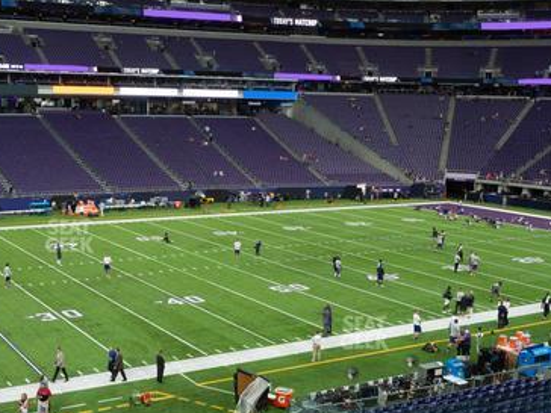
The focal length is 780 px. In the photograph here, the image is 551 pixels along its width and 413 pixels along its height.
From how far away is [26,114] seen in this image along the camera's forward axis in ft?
211

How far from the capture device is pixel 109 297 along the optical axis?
31085 millimetres

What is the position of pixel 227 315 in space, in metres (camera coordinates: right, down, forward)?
(-1.80, 4.11, 29.25)

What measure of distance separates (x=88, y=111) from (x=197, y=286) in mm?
39194

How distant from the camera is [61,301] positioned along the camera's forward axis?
99.3 ft

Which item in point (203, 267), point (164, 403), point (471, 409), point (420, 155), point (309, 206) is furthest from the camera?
point (420, 155)

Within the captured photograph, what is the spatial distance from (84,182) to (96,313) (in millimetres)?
28867

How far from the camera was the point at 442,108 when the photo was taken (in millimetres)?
79507

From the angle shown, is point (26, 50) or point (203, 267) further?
point (26, 50)

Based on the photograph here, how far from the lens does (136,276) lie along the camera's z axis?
114ft

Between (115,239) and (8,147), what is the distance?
1916cm

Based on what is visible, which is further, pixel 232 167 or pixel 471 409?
pixel 232 167

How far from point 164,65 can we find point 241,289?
42.3 m

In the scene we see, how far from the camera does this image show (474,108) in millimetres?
78376

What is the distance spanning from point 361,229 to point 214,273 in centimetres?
1608

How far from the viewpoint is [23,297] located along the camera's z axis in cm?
3067

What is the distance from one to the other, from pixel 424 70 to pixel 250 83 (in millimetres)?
18689

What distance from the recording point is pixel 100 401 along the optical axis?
20.9 m

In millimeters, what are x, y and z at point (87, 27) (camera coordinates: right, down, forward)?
(-17492, -16518, 72806)

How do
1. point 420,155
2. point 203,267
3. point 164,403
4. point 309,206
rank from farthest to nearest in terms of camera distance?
point 420,155, point 309,206, point 203,267, point 164,403

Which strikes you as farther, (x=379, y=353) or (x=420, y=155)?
(x=420, y=155)

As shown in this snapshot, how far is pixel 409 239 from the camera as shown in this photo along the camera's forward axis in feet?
151

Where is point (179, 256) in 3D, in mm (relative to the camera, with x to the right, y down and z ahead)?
(-4824, 2505, 38926)
